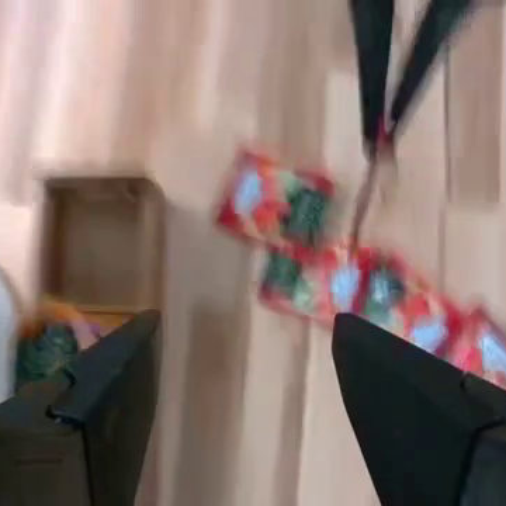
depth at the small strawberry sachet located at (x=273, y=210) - 32.0 centimeters
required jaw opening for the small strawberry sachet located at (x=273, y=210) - 7.2 centimeters
